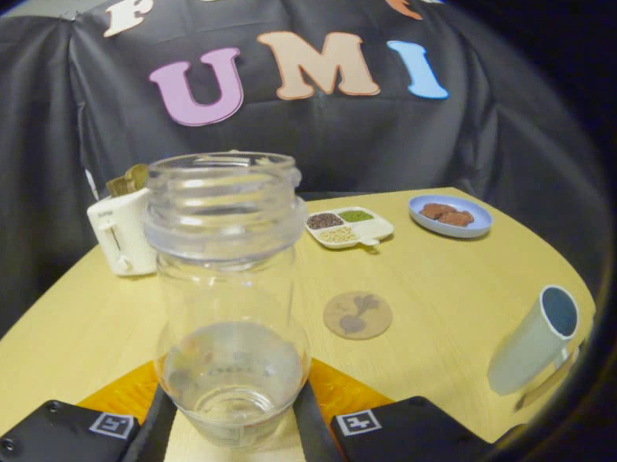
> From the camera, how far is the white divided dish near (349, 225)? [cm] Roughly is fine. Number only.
47
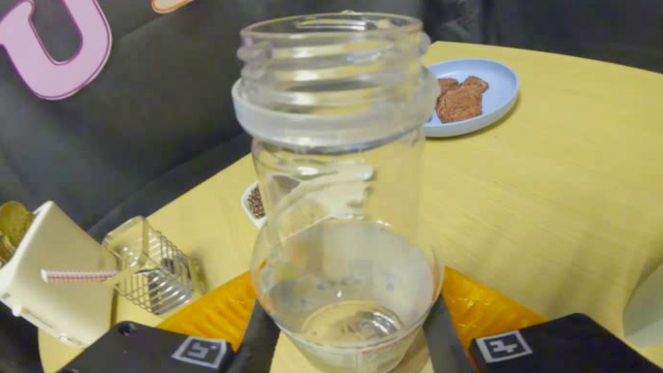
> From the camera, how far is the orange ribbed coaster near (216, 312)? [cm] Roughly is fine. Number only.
11
